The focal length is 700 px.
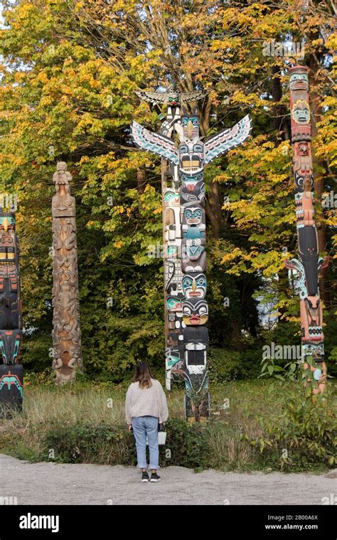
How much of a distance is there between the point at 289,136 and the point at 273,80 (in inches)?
68.2

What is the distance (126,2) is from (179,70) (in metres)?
2.39

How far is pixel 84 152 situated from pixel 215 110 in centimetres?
422

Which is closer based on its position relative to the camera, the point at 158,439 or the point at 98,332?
the point at 158,439

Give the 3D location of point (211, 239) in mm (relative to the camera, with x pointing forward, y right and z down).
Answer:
(20000, 1233, -877)

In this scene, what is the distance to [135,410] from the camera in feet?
26.3

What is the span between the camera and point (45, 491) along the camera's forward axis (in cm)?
734

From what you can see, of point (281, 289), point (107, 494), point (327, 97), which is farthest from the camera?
point (281, 289)

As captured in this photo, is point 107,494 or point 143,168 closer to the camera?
point 107,494

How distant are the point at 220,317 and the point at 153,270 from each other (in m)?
2.47

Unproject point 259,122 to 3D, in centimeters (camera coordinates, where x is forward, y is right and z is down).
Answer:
(2136, 278, -451)

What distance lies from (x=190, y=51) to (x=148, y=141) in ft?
28.6

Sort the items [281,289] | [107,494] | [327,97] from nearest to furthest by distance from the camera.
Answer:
[107,494]
[327,97]
[281,289]

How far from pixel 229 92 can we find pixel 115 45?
352cm

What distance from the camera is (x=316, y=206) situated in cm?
1620

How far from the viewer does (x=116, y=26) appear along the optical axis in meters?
20.2

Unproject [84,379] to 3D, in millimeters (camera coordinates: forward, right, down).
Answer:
(16781, -2010, 2634)

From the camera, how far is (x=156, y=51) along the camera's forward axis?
18.3 metres

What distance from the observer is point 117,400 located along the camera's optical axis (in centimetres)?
1316

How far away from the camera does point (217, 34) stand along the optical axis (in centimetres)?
2058

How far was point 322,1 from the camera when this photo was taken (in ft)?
55.7

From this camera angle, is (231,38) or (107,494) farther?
(231,38)

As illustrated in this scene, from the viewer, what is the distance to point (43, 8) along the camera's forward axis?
800 inches
